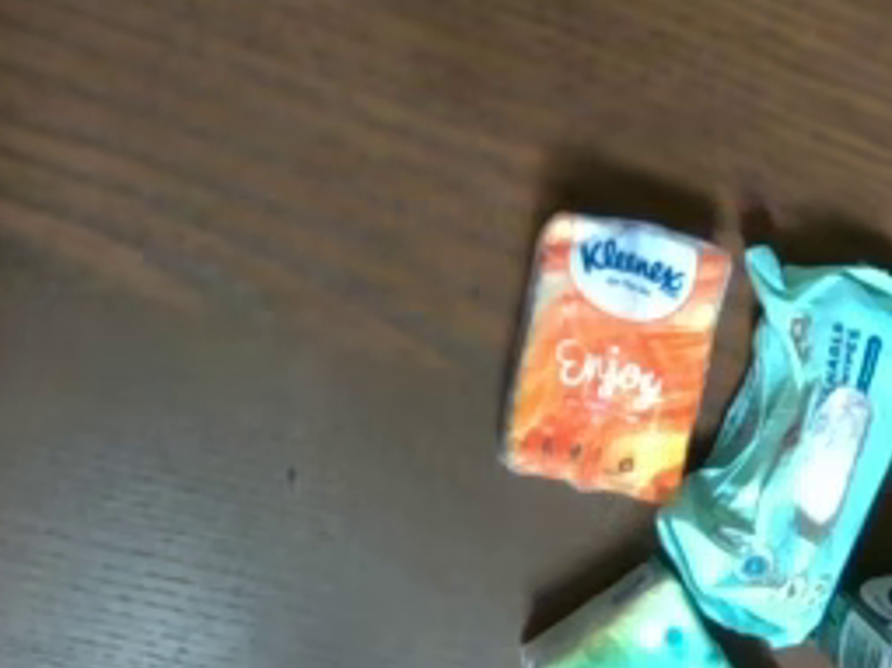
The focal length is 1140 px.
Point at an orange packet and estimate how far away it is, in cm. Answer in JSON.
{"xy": [627, 281], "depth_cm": 31.3}
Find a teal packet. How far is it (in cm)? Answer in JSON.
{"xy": [767, 512], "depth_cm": 32.9}
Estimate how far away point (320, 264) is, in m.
0.325
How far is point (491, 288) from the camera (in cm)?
33.5
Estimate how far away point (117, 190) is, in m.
0.311
